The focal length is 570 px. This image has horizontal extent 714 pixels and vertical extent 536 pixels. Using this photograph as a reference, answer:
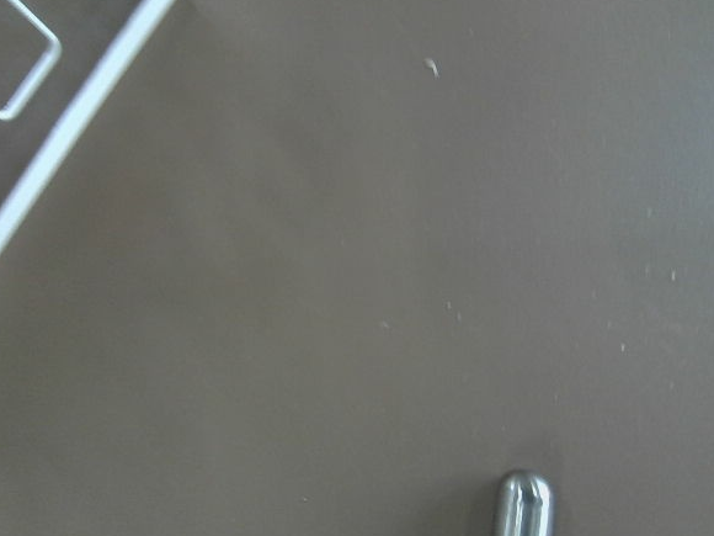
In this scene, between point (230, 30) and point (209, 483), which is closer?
point (209, 483)

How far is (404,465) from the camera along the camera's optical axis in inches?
10.60

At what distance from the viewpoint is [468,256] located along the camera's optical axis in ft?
0.928

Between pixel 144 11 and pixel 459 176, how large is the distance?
179mm

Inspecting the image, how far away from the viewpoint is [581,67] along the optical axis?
296 mm

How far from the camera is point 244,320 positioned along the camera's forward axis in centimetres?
27.4

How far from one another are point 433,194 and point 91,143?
0.170m

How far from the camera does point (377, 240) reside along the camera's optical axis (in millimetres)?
282

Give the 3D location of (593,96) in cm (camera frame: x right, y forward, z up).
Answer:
(12.1, 29.5, 8.7)

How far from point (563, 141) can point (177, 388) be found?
0.225m

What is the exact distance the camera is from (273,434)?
10.58 inches

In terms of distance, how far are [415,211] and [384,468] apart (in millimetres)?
124

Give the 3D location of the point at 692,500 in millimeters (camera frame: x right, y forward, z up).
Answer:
(160, 276, -111)

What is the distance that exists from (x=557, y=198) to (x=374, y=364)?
0.122m

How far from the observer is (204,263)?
0.276m

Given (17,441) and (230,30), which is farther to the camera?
(230,30)

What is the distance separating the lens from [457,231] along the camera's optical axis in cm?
28.4

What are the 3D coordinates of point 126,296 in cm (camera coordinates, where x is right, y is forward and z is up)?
(-11.1, 27.2, -1.4)

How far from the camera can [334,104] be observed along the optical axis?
0.288 metres

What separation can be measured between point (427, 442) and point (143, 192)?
0.183 metres

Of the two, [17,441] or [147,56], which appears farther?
[147,56]
